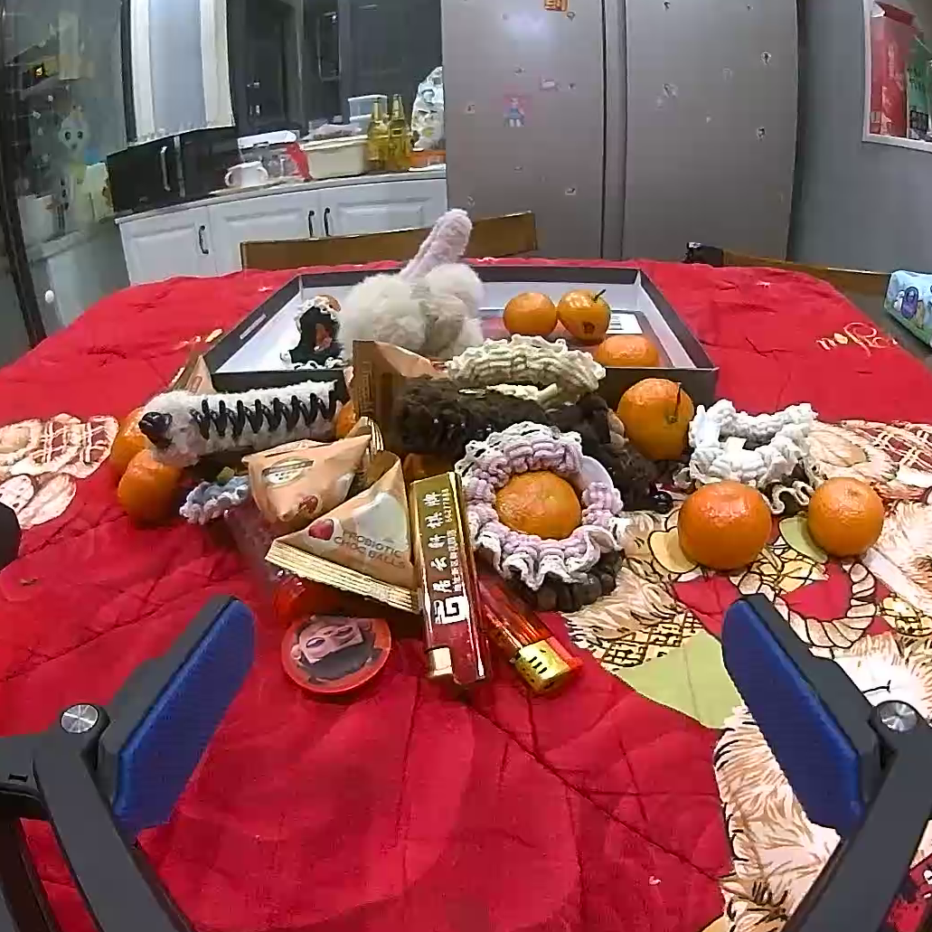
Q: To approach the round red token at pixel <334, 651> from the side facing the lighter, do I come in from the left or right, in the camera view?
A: Right.
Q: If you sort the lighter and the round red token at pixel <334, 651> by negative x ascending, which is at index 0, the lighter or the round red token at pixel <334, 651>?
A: The lighter.
